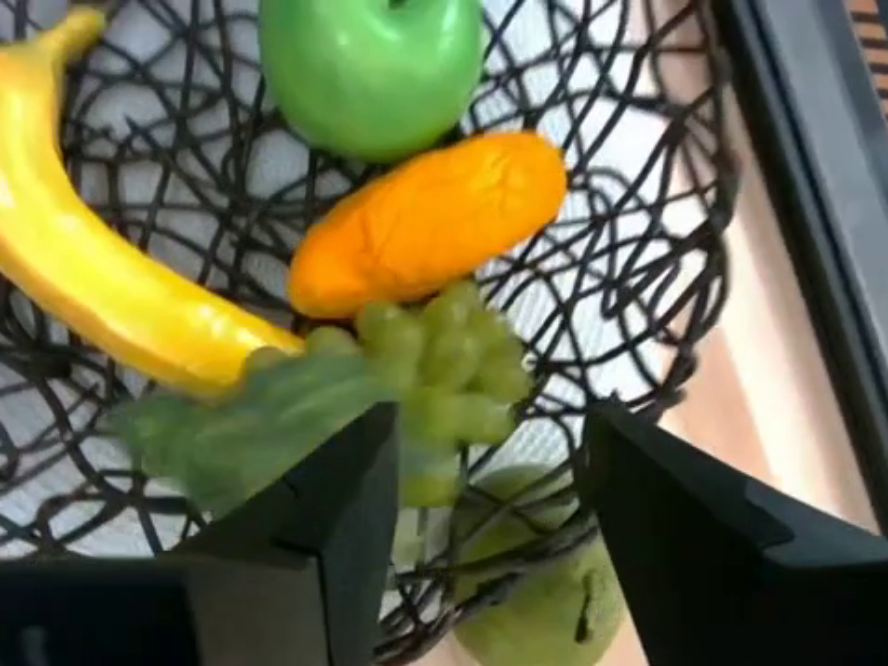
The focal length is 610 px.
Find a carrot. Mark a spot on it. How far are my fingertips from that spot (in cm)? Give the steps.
Where the fingertips would meet: pixel (508, 435), depth ~ 10.9 cm
Carrot: pixel (425, 213), depth ~ 20.8 cm
Ahead = object depth - fingertip depth = 20.8 - 10.9 = 9.9 cm
Right of the fingertips ~ -1.9 cm
Down from the fingertips ~ -5.9 cm
Straight-line distance = sqrt(ahead**2 + right**2 + down**2) = sqrt(9.9**2 + (-1.9)**2 + (-5.9)**2) = 11.7 cm
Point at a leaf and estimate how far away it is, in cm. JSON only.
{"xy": [272, 428], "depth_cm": 16.5}
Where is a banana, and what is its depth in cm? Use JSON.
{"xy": [80, 242], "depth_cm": 19.6}
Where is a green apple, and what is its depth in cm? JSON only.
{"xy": [371, 67], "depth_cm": 19.5}
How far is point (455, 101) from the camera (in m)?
0.209
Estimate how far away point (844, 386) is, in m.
0.316
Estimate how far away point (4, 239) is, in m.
0.193
